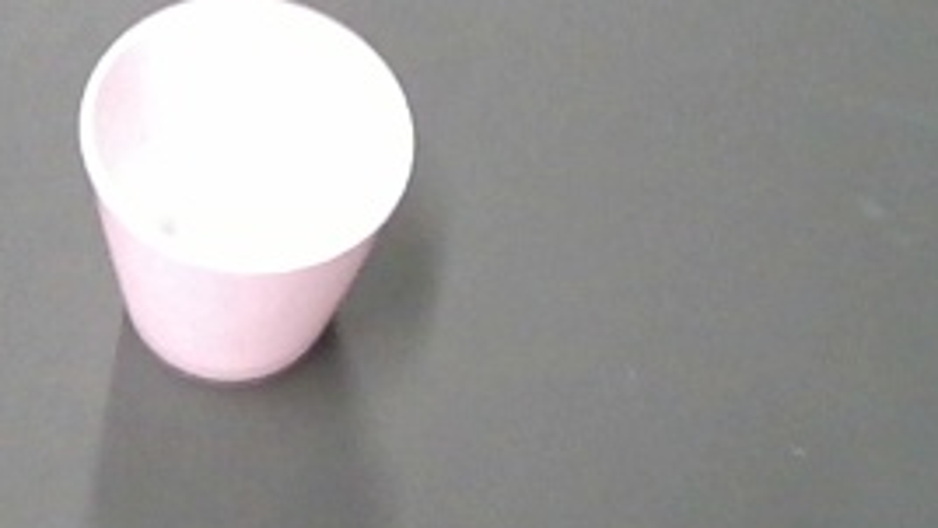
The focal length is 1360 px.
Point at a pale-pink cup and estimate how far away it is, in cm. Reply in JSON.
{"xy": [243, 127], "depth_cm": 35.2}
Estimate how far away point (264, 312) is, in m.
0.32
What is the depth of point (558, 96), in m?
0.44
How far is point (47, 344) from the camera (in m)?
0.37
